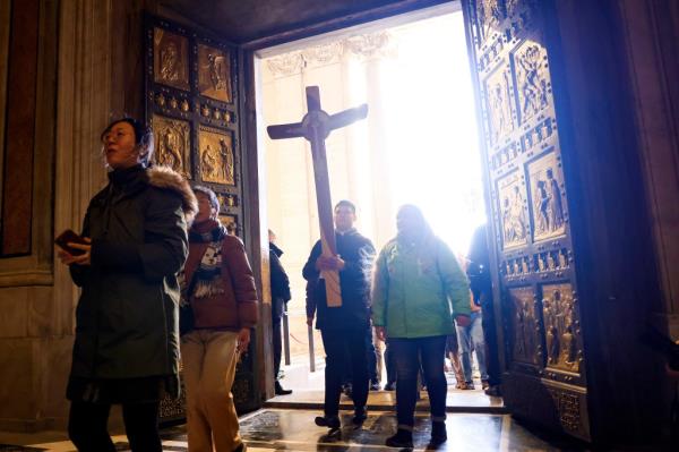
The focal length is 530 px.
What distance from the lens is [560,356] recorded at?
3641mm

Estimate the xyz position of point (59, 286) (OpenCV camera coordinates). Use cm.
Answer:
(-234, 50, 446)

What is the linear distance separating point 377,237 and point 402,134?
383cm

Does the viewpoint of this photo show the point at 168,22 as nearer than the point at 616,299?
No

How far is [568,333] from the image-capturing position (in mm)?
3541

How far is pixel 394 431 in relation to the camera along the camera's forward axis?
13.3 ft

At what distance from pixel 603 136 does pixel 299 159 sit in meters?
10.6

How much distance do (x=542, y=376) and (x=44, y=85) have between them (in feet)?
16.0

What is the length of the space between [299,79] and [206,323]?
11650 millimetres

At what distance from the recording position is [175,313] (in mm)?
2090

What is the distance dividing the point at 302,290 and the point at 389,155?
158 inches

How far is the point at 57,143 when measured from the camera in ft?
15.4

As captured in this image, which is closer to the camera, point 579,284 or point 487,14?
point 579,284

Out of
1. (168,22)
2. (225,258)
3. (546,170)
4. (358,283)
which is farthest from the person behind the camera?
(168,22)

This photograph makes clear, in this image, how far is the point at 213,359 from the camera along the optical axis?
2869 mm

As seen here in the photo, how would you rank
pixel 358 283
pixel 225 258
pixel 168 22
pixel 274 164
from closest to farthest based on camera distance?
1. pixel 225 258
2. pixel 358 283
3. pixel 168 22
4. pixel 274 164

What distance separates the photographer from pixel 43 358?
14.1ft

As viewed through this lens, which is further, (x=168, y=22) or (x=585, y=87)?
(x=168, y=22)

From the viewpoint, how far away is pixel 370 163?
13523mm

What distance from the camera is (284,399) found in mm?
5562

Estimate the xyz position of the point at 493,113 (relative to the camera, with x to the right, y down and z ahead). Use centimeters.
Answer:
(129, -93, 445)

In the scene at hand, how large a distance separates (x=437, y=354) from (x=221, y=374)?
1528mm

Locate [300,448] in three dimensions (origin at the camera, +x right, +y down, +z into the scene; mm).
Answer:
(-267, 1516, 3648)
